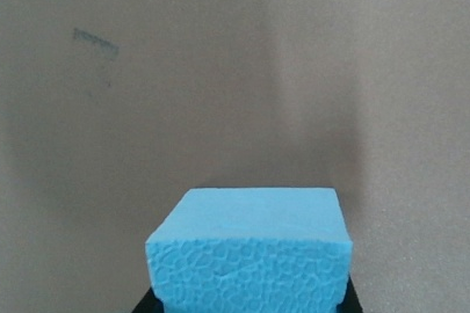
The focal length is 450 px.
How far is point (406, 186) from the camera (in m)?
0.18
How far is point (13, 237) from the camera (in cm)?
19.3
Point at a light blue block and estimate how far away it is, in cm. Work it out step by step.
Pixel: (250, 262)
Opposite edges: (161, 299), (341, 299)
Span in pixels = 341 − 161 = 180 px
True span ≈ 5.3 cm
Depth = focal length × true span / span in pixels = 450 × 5.3 / 180 = 13.2 cm
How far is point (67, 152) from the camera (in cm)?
18.8
